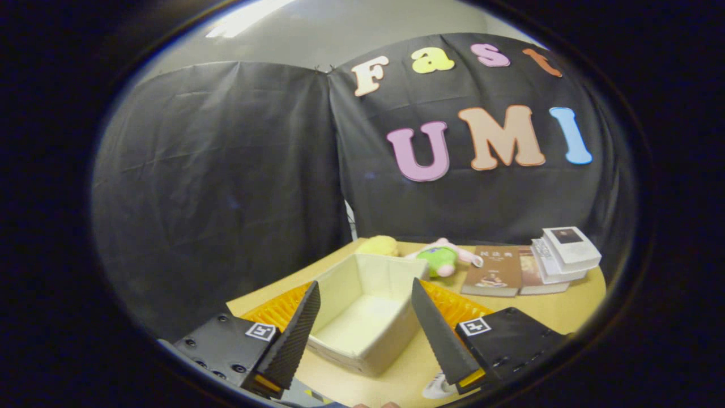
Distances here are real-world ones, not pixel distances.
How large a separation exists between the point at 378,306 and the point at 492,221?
62.5 cm

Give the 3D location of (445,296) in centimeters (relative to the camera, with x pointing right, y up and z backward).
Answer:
(5.4, -6.6, -10.6)

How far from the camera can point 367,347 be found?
0.16 m

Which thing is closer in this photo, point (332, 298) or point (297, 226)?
point (332, 298)

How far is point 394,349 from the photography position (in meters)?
0.22

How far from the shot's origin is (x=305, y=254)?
3.049ft

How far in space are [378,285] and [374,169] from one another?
0.71m

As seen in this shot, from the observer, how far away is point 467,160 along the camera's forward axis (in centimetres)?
67.8

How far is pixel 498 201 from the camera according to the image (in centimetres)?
64.0

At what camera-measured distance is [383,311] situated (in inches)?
14.89

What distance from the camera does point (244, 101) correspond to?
0.60 meters

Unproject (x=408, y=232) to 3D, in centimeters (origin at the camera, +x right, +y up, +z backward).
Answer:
(21.8, -13.1, -94.4)

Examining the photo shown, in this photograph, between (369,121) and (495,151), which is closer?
(495,151)

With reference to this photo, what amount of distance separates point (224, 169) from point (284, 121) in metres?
0.41

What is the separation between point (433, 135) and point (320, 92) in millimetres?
764

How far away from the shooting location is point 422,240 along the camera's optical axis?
2.969ft

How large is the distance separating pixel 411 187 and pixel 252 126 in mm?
850

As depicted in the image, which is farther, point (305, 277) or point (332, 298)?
point (305, 277)

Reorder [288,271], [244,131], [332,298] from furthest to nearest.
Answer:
[288,271] > [244,131] > [332,298]

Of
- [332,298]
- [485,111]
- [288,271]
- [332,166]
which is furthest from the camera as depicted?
[332,166]

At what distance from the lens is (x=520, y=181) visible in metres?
0.56

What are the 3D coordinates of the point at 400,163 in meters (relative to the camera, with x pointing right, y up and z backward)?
(0.168, 0.263, -0.868)

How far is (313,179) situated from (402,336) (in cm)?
89.8
